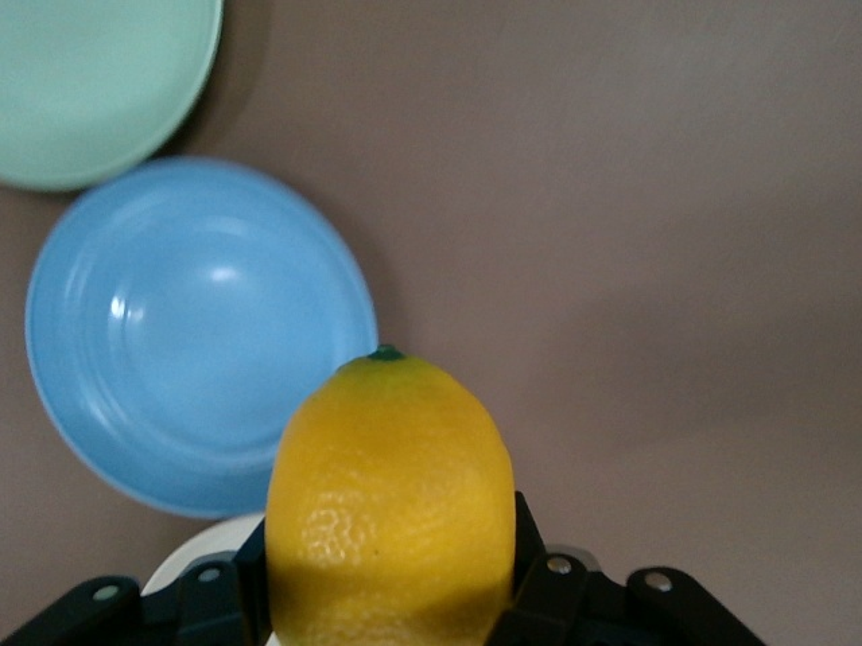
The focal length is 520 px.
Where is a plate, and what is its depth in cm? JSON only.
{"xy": [195, 299], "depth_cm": 28.9}
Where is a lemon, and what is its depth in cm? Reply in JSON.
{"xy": [391, 504], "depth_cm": 10.3}
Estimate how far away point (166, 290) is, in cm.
28.8
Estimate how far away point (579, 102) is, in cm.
27.0
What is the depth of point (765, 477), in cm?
29.4
